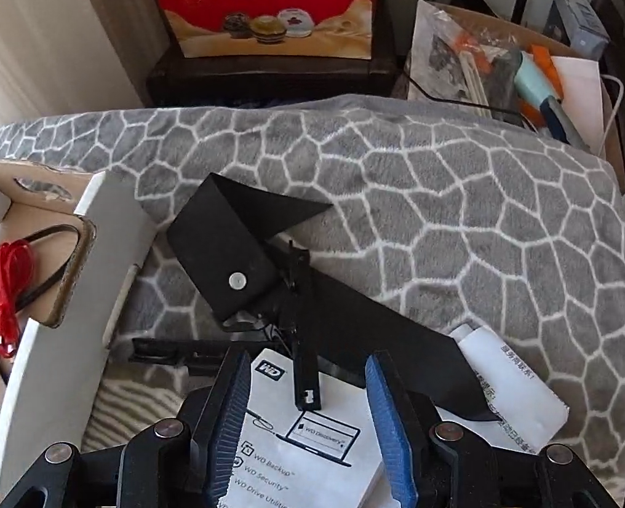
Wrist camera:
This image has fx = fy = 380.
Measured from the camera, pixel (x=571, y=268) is 18.9 cm away.
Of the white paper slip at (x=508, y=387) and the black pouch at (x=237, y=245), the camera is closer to the white paper slip.
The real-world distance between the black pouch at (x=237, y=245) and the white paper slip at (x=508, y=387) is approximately 14.9 cm.
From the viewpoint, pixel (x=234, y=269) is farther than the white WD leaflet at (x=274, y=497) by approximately 7.2 cm.
